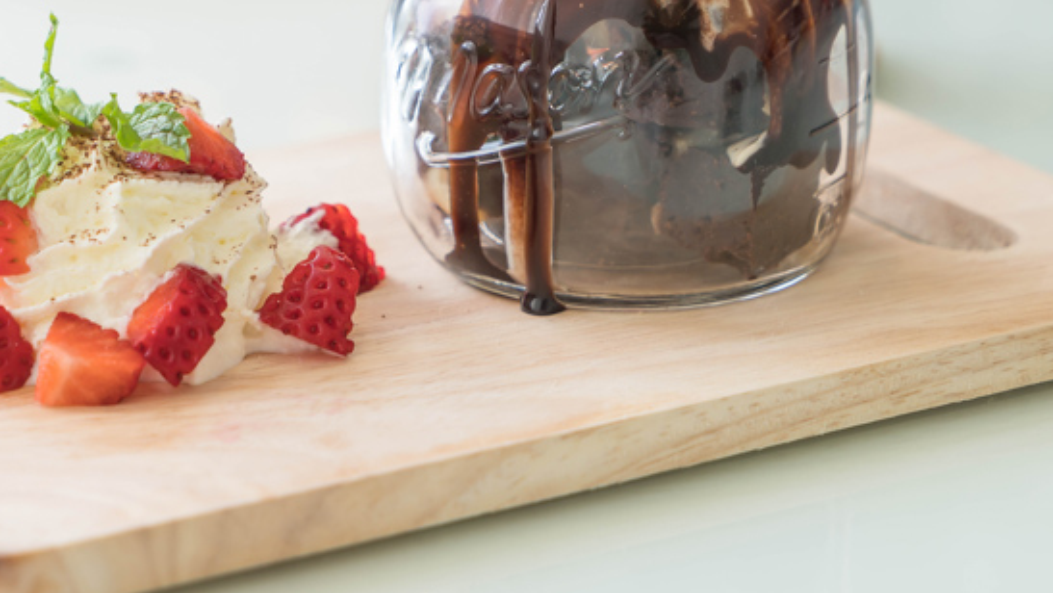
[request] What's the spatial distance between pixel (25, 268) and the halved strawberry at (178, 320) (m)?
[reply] approx. 0.035 m
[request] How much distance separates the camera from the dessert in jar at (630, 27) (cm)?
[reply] approx. 48.0 cm
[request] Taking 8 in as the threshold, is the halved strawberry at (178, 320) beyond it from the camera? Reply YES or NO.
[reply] YES
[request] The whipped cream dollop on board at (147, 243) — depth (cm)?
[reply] approx. 48.3 cm
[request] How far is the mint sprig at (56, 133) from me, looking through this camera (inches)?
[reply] approx. 19.4 in
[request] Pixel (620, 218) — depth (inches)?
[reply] approx. 19.3 in
